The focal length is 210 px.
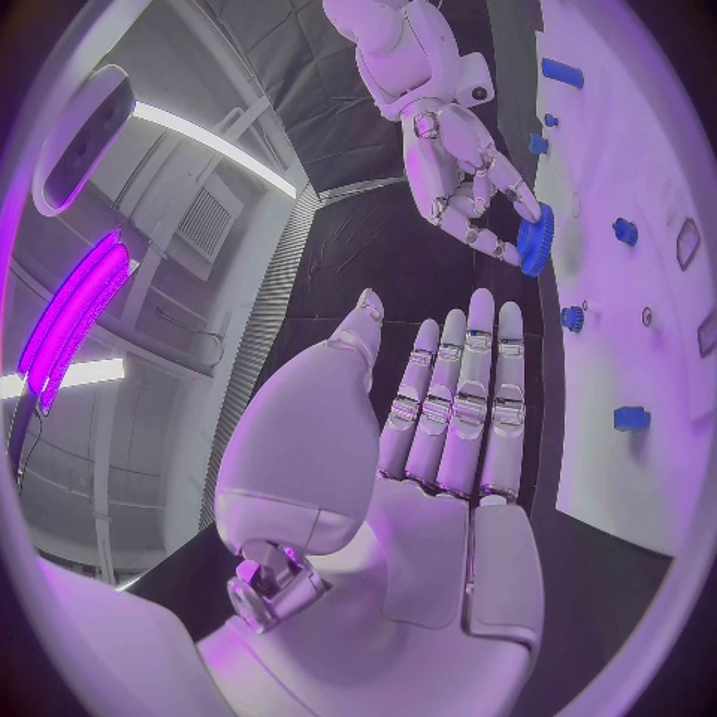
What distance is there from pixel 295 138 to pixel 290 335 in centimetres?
106.5

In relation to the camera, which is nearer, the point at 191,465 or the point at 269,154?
the point at 191,465

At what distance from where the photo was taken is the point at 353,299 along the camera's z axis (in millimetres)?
957

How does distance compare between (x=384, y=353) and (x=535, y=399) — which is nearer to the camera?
(x=535, y=399)

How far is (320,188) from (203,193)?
129.7 cm

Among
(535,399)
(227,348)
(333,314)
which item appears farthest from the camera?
(227,348)

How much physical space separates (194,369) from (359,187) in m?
1.877

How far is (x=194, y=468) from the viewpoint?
4.379 feet

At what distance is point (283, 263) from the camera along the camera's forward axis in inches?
57.92

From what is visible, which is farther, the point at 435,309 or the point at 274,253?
the point at 274,253

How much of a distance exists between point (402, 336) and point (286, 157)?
2.561 m

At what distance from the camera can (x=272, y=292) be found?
1436 millimetres

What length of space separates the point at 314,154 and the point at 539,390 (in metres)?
1.579

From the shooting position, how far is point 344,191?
4.260 ft

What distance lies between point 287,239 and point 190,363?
4.232ft

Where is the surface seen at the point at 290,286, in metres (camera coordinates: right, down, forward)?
(-0.495, -0.411, 1.317)

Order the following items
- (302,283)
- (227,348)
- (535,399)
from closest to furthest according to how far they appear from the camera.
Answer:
(535,399)
(302,283)
(227,348)

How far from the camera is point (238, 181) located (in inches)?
66.70

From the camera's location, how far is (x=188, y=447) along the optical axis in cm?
138.3

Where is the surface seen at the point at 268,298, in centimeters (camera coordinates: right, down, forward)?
(-72.9, -38.7, 145.0)

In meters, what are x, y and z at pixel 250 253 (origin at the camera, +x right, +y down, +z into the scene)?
(-1.161, -0.889, 1.814)

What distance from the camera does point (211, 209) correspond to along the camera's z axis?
1517 millimetres

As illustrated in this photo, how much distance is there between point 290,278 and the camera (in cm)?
134.3
